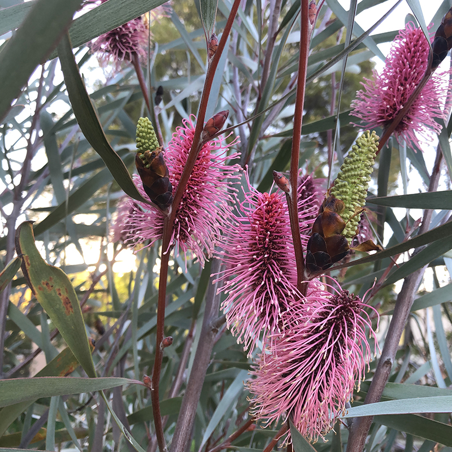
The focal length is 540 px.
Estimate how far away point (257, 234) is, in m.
0.235
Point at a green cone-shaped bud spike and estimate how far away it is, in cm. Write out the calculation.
Pixel: (355, 180)
Endpoints: (348, 242), (366, 130)
Size in the image = sqrt((366 - 348)^2 + (242 - 130)^2) = 113 px
Real size: about 4.1 cm
Depth = focal length * real size / size in the image = 540 * 4.1 / 113 = 19.6 cm
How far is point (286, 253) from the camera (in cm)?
23.7
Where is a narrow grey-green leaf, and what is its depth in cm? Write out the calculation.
Pixel: (92, 121)
Endpoints: (58, 45), (134, 199)
Size in the image = sqrt((134 - 58)^2 + (199 - 45)^2) = 172 px
Real size: about 5.9 cm
Depth = focal length * real size / size in the image = 540 * 5.9 / 172 = 18.5 cm
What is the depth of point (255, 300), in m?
0.232
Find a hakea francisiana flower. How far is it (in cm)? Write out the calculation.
Pixel: (261, 265)
Endpoints: (249, 353), (273, 192)
Size in the image = sqrt((273 - 249)^2 + (353 - 192)^2) = 163 px
Real size: about 7.1 cm
Depth = focal length * real size / size in the image = 540 * 7.1 / 163 = 23.5 cm
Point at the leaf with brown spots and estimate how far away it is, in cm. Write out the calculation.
Pixel: (54, 296)
Endpoints: (18, 227), (95, 376)
Size in the image = sqrt((95 - 18)^2 + (376 - 227)^2) = 168 px
Real size: about 6.7 cm
Depth = focal length * real size / size in the image = 540 * 6.7 / 168 = 21.5 cm
